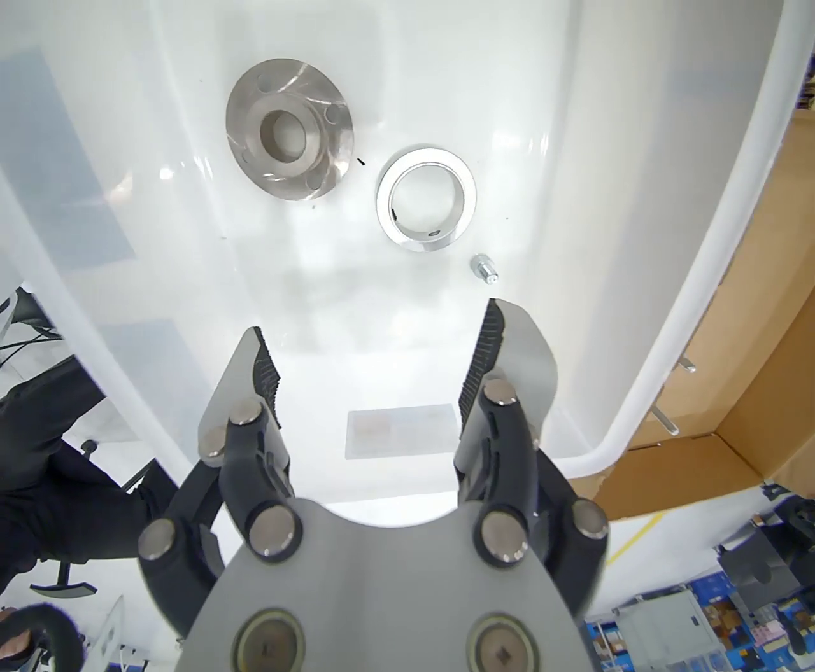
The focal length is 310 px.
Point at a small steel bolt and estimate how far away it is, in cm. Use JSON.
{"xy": [484, 268], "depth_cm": 17.7}
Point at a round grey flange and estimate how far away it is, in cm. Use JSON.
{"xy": [290, 136], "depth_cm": 12.3}
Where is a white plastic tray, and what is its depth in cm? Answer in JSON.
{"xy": [700, 287], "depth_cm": 8.6}
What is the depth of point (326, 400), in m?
0.244
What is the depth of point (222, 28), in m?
0.116
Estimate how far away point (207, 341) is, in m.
0.204
